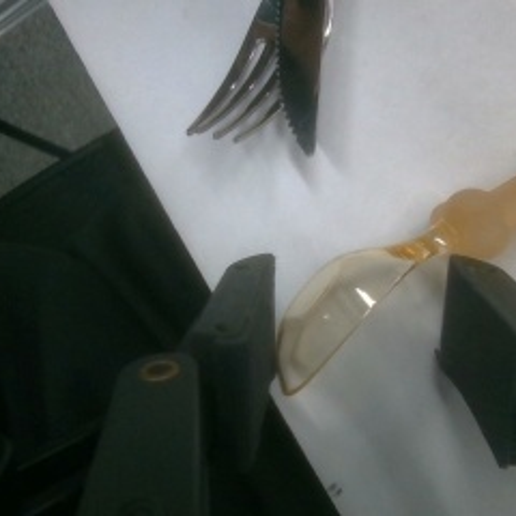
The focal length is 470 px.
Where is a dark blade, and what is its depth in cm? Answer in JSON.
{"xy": [299, 39], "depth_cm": 12.5}
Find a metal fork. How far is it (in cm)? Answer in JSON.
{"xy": [250, 74], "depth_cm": 13.3}
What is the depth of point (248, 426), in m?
0.07
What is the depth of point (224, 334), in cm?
7.0
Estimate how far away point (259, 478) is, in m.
0.11
